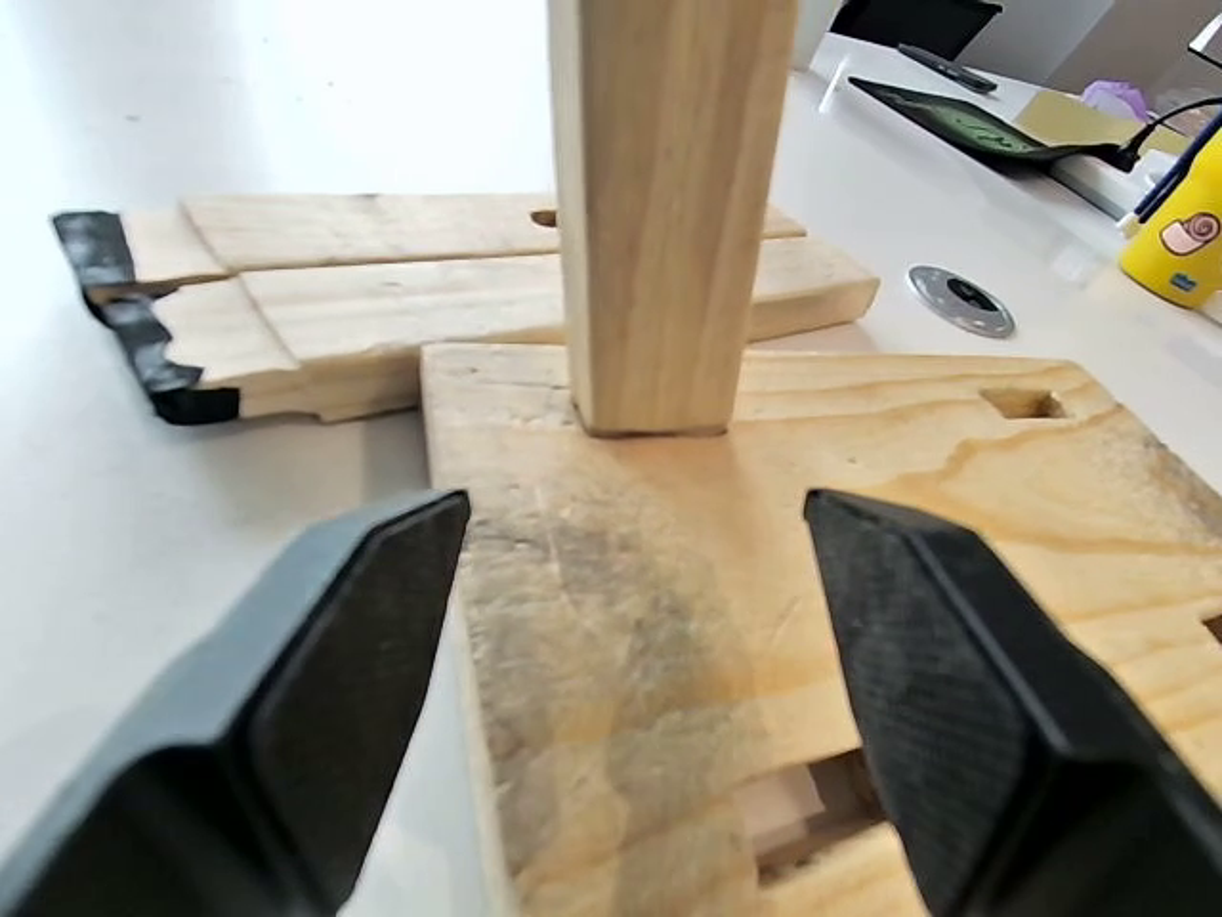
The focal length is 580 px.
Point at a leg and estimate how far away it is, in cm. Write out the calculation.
Pixel: (671, 211)
Endpoints: (558, 218), (764, 218)
Span in the image = 764 − 558 = 206 px
Actual span ≈ 3.8 cm
Depth = focal length × actual span ÷ span in the image = 580 × 3.8 ÷ 206 = 10.7 cm
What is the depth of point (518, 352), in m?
0.140
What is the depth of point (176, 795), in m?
0.047
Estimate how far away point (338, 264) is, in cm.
15.0
